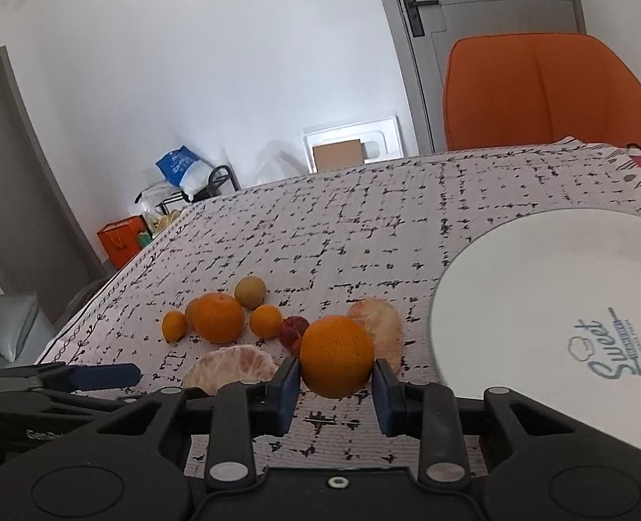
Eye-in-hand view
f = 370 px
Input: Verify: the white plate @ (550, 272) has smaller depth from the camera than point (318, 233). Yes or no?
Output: yes
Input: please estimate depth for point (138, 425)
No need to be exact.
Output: 7 centimetres
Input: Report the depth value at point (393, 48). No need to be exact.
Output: 142 centimetres
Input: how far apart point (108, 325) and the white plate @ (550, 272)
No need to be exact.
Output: 42 centimetres
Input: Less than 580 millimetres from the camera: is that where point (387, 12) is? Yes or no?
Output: no
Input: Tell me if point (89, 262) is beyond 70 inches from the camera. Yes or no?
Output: yes
